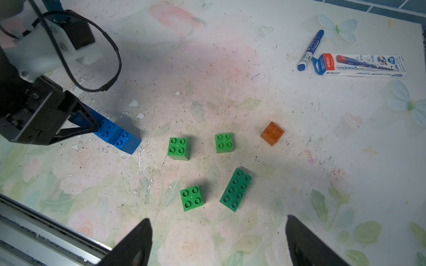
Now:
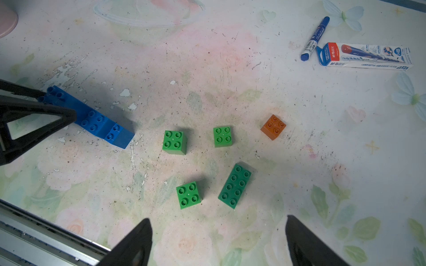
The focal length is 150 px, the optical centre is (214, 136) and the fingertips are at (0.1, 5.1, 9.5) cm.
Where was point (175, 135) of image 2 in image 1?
[179, 141]
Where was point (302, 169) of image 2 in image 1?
[301, 173]
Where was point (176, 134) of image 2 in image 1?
[180, 141]
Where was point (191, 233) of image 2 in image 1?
[194, 235]
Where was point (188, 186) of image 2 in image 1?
[191, 189]
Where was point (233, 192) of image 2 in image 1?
[234, 195]
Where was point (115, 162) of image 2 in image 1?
[123, 168]
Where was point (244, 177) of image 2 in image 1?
[244, 181]
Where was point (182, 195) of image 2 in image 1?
[185, 198]
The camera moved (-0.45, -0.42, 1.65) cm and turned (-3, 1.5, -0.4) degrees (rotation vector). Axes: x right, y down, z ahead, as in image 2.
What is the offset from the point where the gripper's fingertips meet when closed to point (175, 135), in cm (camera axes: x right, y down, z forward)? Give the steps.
Same point in image 1: (179, 141)
Lens distortion: small
Corrected for the turn = (179, 141) rotated by (3, -1.5, 0.4) degrees = (175, 133)
Disparity in y = 133 − 135 = -2 px, too small to triangulate
Estimated depth ≈ 25.2 cm
Right of the camera = (x − centre x) × depth / focal length = (175 − 214) × 25.2 / 150 = -6.6 cm
Down from the camera = (y − centre y) × depth / focal length = (135 − 136) × 25.2 / 150 = -0.2 cm
Offset = (right, down, depth) − fingertips = (-6.6, -0.2, 25.2) − (0.1, 5.1, 9.5) = (-6.7, -5.3, 15.7) cm
Is that point where the fingertips would close? no
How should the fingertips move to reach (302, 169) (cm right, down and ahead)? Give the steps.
Same point in image 1: (301, 173)
Lens distortion: small
Corrected for the turn = (301, 173) rotated by (3, -1.5, 0.4) degrees = (295, 165)
Disparity in x = 295 − 302 = -7 px, too small to triangulate
Estimated depth ≈ 27.7 cm
Right of the camera ≈ 16.2 cm
Down from the camera ≈ 5.6 cm
Offset = (right, down, depth) − fingertips = (16.2, 5.6, 27.7) − (0.1, 5.1, 9.5) = (16.1, 0.5, 18.2) cm
Is that point where the fingertips would close? no
